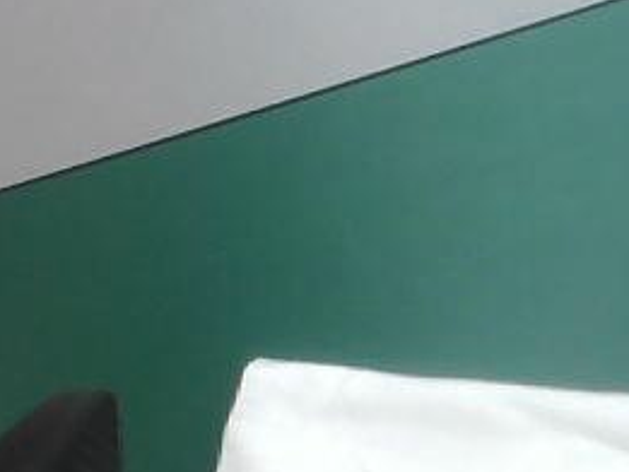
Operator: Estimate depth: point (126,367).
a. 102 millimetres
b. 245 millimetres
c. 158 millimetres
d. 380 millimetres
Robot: d. 380 millimetres
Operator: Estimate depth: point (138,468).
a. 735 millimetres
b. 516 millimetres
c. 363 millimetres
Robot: c. 363 millimetres
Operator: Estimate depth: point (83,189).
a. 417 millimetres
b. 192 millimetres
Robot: a. 417 millimetres
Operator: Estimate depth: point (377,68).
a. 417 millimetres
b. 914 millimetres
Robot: a. 417 millimetres
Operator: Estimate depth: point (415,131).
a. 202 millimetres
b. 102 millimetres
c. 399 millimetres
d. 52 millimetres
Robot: c. 399 millimetres
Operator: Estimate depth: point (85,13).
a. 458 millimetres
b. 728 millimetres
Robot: a. 458 millimetres
